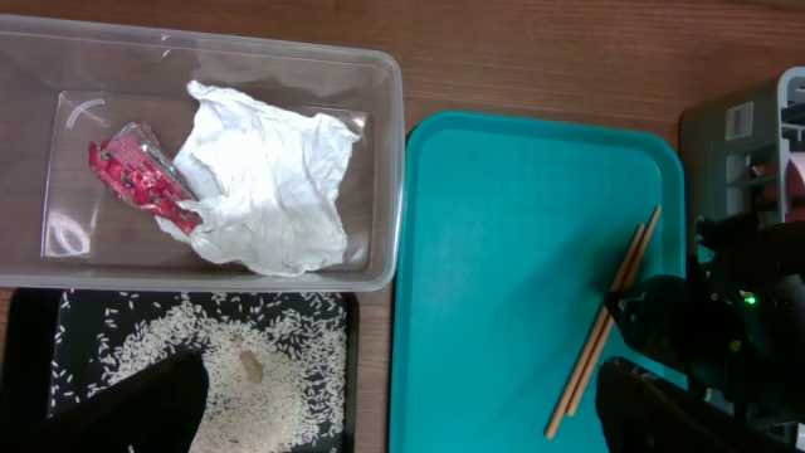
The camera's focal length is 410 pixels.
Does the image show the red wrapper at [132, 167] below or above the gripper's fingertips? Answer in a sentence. The red wrapper at [132, 167] appears above the gripper's fingertips in the image.
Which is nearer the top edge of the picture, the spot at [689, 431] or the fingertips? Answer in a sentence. The fingertips are nearer the top of the picture than the spot at [689, 431].
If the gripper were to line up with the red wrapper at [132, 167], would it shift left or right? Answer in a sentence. The answer is left.
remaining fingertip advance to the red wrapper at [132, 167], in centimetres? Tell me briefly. About 25.9 cm.
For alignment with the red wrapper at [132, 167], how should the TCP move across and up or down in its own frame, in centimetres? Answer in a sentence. Go 23.0 cm to the left and 3.3 cm down.
